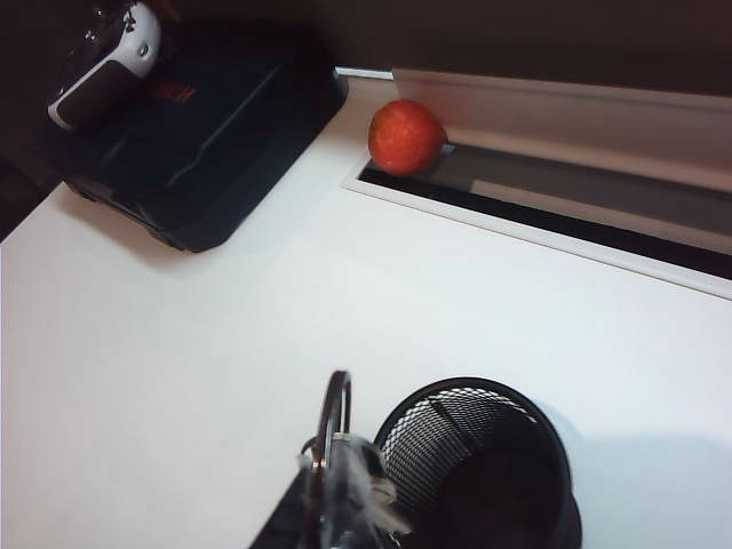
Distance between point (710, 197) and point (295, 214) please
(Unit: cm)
36.5 centimeters

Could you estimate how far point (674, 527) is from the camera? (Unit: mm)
269 millimeters

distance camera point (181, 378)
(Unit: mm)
472 millimeters

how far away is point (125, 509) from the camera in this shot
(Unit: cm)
41.3 centimeters

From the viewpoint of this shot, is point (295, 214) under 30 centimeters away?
no

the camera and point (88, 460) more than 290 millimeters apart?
yes

